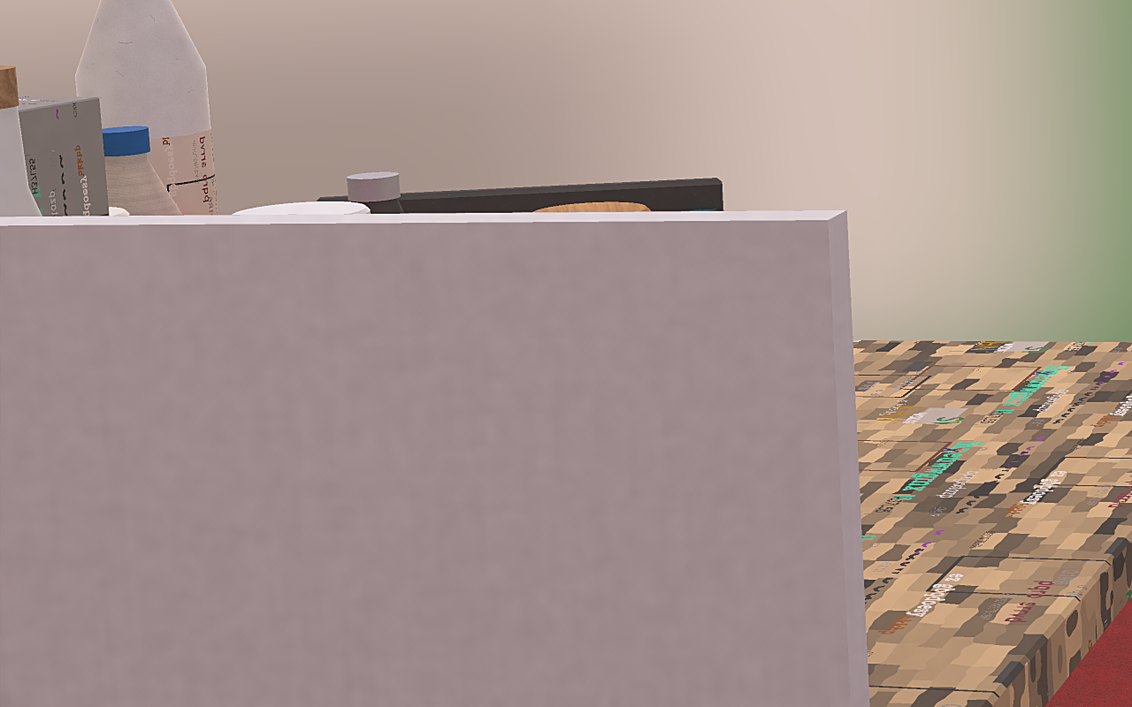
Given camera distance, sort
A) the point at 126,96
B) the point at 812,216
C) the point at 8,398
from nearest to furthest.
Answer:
the point at 812,216
the point at 8,398
the point at 126,96

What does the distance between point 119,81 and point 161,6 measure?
0.171 feet

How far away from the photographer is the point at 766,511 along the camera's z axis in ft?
3.264

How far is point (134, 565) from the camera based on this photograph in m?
1.079

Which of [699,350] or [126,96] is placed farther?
[126,96]

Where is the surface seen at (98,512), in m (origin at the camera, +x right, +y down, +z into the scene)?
(-0.154, 0.052, 1.080)

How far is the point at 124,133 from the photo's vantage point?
1.783 meters

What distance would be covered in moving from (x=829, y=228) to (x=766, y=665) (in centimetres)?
13.8

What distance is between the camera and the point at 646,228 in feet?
3.254

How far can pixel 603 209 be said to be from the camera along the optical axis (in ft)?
5.074

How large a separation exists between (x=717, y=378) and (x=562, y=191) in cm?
236.2

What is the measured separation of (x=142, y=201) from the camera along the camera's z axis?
5.850 ft

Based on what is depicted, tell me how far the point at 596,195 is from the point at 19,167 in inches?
75.75

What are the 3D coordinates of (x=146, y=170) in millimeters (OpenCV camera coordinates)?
(-230, -100, 1793)

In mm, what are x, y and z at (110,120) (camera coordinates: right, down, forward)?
(-262, -134, 1880)

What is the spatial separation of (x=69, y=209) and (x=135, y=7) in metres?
0.327

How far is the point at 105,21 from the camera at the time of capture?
1.886 m

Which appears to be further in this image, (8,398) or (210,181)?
(210,181)

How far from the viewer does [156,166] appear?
6.178 ft

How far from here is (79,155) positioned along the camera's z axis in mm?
1585

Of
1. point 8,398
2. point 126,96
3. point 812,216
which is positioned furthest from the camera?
point 126,96

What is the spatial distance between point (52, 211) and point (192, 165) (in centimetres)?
32.6
